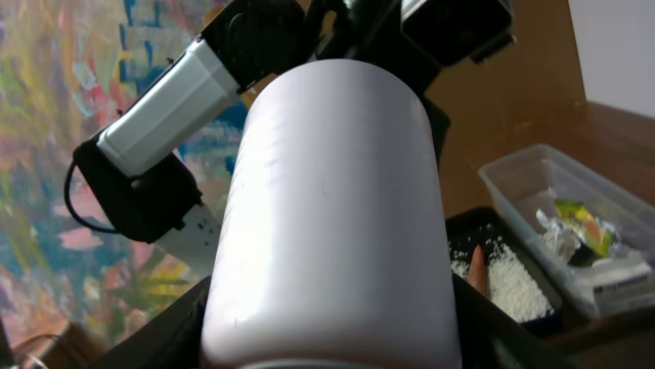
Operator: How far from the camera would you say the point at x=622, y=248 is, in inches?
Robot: 17.6
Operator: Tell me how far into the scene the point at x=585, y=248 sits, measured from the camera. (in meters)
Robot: 0.487
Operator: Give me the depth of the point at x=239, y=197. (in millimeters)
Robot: 85
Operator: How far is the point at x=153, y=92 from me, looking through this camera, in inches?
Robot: 12.0
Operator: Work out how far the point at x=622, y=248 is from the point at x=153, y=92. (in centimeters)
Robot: 60.6
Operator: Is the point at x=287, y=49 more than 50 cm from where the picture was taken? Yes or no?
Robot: No.
